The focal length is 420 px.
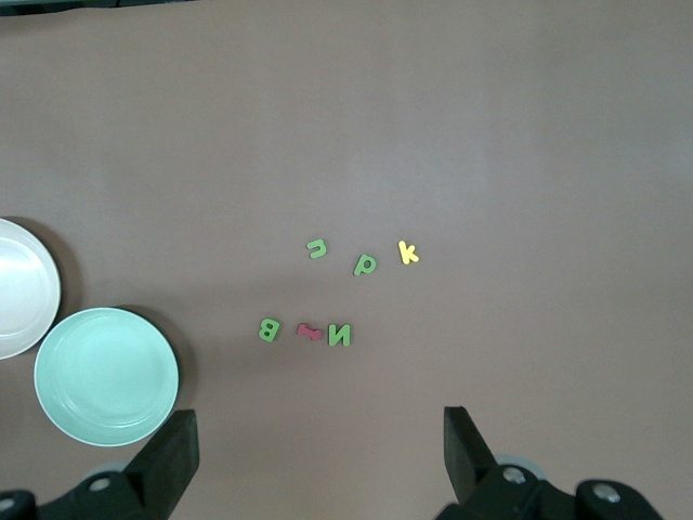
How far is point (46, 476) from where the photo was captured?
2.018ft

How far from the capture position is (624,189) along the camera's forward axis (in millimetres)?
601

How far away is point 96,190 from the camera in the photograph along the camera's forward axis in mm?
585

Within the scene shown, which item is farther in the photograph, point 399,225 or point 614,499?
point 399,225

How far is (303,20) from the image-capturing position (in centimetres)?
57.3

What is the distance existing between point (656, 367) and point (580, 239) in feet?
0.752

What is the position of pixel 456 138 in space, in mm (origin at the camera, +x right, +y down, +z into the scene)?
(152, -175, 590)

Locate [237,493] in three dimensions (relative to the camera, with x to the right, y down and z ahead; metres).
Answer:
(-0.167, 0.348, 0.625)

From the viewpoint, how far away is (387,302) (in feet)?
1.989

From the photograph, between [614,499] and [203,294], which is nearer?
[614,499]

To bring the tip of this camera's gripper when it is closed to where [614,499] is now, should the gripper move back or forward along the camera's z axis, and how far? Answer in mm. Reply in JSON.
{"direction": "back", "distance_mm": 73}

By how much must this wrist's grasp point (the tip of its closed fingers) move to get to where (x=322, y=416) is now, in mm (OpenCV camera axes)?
(-28, 169, 454)

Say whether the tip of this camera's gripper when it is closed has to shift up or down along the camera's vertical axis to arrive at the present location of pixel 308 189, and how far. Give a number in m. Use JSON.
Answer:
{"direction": "up", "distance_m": 0.162}

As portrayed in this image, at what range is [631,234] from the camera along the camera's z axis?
60.7 cm

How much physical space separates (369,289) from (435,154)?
0.700 ft

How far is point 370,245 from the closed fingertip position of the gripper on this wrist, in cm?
44.5

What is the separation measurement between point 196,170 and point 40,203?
0.225m

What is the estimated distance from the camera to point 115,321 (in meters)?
0.589

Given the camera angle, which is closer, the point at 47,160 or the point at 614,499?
the point at 614,499

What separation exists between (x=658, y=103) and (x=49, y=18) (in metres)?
0.856

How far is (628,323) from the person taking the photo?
2.024 ft

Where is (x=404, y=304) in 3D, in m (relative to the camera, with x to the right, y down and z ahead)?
(0.081, 0.062, 0.607)

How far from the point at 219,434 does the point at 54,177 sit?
0.437 meters

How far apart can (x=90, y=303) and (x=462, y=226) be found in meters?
0.546

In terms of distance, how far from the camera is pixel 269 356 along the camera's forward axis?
0.609 meters
